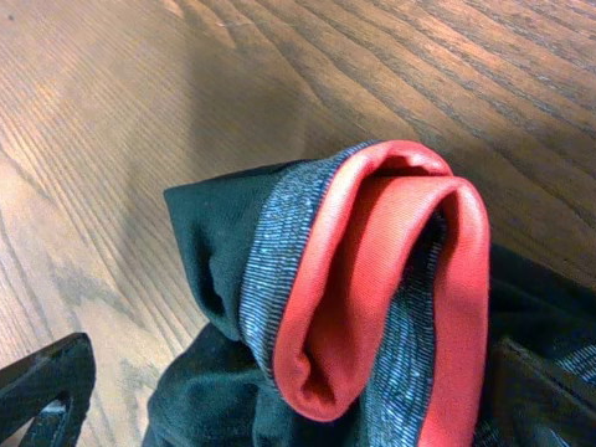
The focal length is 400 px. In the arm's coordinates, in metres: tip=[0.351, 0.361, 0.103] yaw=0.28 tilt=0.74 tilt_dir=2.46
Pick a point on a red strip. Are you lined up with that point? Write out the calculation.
Red strip: at (395, 184)
Where the gripper would land, going straight down: (289, 369)
Gap right in the image ≈ 0.027 m
Gap up in the image ≈ 0.041 m
Image right, in the arm's axes = (cos(yaw), sin(yaw)) = (cos(0.28), sin(0.28)) = (0.961, 0.276)
Image up, in the arm's axes = (-sin(yaw), cos(yaw)) = (-0.276, 0.961)
Move = gap right × image right + gap up × image up = 0.027 × (0.961, 0.276) + 0.041 × (-0.276, 0.961) = (0.015, 0.047) m
Target = tip + move = (0.351, 0.361) + (0.015, 0.047) = (0.366, 0.408) m
Length of the move = √(0.015² + 0.047²) = 0.049 m
Lined up (within 0.02 m)? 0.049 ≥ 0.02, so no
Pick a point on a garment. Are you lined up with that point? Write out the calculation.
Garment: at (342, 268)
Where the gripper would land, going straight down: (289, 369)
Gap right in the image ≈ 0.015 m
Gap up in the image ≈ 0.024 m
Image right, in the arm's axes = (cos(yaw), sin(yaw)) = (cos(0.28), sin(0.28)) = (0.961, 0.276)
Image up, in the arm's axes = (-sin(yaw), cos(yaw)) = (-0.276, 0.961)
Move = gap right × image right + gap up × image up = 0.015 × (0.961, 0.276) + 0.024 × (-0.276, 0.961) = (0.008, 0.027) m
Target = tip + move = (0.351, 0.361) + (0.008, 0.027) = (0.359, 0.388) m
Length of the move = √(0.008² + 0.027²) = 0.028 m
Lined up (within 0.02 m)? 0.028 ≥ 0.02, so no
